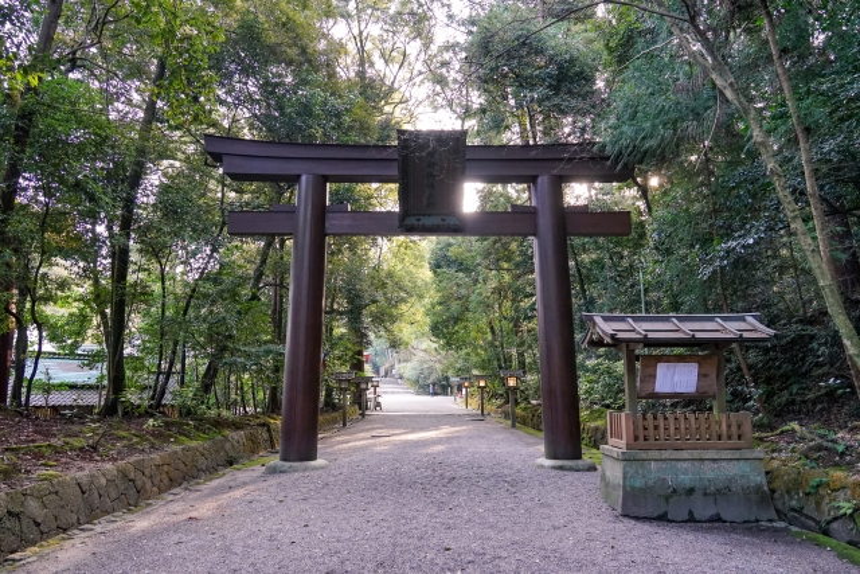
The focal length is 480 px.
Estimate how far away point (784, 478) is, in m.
4.51
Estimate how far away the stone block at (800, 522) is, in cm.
421.1
